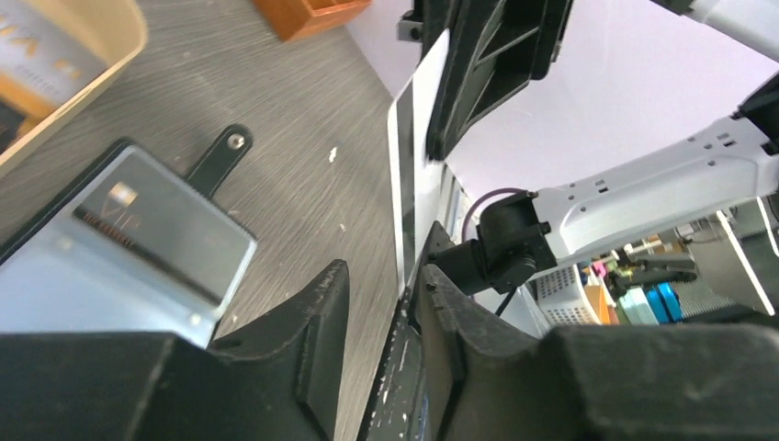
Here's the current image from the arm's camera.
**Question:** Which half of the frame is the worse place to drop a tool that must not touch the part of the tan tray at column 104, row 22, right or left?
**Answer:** left

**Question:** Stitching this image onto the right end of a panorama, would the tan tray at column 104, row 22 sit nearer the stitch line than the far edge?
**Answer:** yes

